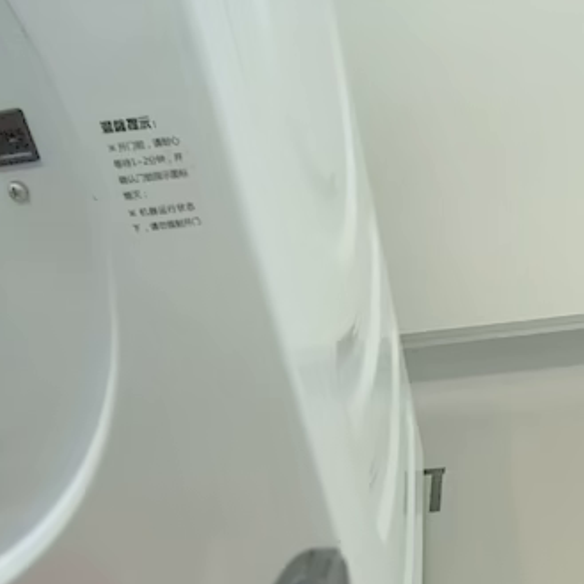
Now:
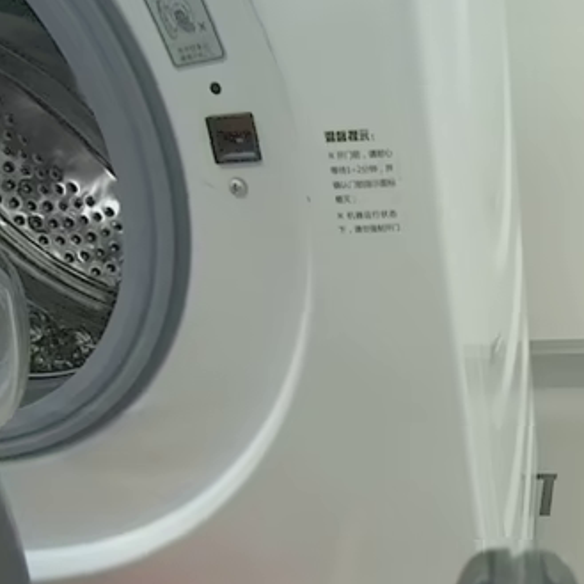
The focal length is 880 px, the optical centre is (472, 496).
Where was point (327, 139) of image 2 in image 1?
[105, 130]
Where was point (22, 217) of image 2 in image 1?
out of view
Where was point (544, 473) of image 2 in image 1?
[431, 468]
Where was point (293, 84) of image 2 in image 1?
[59, 73]
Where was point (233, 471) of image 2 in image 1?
[63, 501]
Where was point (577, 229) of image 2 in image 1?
[442, 217]
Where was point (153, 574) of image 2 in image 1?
out of view
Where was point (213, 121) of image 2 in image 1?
out of view
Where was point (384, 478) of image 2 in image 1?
[227, 492]
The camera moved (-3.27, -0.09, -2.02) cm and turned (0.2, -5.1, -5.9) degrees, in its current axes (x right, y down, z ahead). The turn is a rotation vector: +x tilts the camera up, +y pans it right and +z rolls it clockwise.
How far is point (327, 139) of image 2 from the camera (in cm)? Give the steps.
Match in image 1: (105, 130)
Lens distortion: small
Without the rotation = (105, 130) rotated by (-0.2, 5.1, 5.9) degrees = (232, 114)
Disparity in x = 232 - 327 = -95 px
Pixels from centre = 232 - 472 = -240 px
Depth = (focal length × move right - pixels from centre × move ahead) / disparity = (880 × (-3.27) - (-240) × (-2.02)) / (-95) = (-2877.6 - 484.8) / (-95) = -3362.4 / (-95) = 35.4 cm
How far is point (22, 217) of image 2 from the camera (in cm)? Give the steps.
Match in image 1: out of view, so can't triangulate
Depth ≈ 71.0 cm
